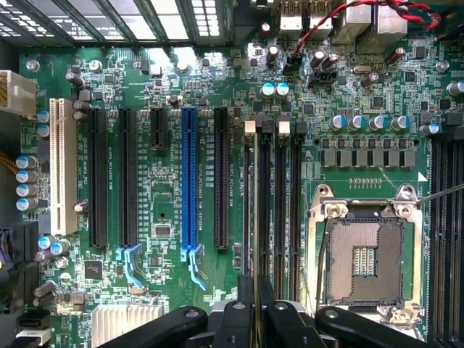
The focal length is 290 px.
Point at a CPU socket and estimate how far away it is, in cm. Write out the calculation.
Location: (363, 262)
Edges: (363, 304), (365, 219)
Size in the image = √((365 - 363)² + (304 - 219)²) = 85 px
Physical size ≈ 5.8 cm
Depth = focal length × physical size / size in the image = 290 × 5.8 / 85 = 19.8 cm
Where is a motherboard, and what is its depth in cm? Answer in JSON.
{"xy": [167, 93], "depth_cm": 19.0}
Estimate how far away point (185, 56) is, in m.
0.189
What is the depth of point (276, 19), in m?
0.179
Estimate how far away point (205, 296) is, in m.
0.192
